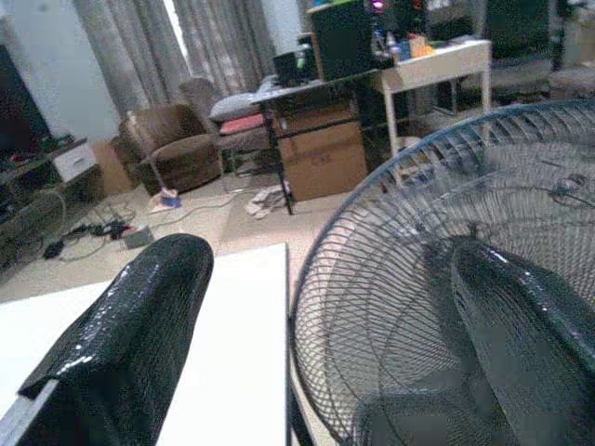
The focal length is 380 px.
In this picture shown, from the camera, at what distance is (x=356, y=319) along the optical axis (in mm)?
324

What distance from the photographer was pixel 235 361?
345mm

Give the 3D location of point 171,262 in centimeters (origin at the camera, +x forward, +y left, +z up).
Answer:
(8.0, 2.8, -0.8)

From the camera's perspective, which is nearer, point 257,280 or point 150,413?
point 150,413

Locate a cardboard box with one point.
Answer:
[320, 153]

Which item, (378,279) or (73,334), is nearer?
(73,334)

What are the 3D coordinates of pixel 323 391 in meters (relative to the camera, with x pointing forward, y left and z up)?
(0.333, -0.019, -0.149)

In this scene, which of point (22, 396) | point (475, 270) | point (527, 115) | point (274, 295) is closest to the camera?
point (22, 396)

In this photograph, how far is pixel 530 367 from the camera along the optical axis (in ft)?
0.229

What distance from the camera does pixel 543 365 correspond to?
0.217 ft

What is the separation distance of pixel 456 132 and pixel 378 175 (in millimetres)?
62

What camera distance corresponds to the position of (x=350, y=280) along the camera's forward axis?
0.319 m

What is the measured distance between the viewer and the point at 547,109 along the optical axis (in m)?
0.251

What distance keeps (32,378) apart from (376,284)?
274mm

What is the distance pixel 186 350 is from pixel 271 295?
0.322 metres

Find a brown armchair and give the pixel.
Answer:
(173,144)

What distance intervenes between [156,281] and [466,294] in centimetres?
7.2

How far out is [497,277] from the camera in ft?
0.260

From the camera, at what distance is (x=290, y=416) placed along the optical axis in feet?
0.981
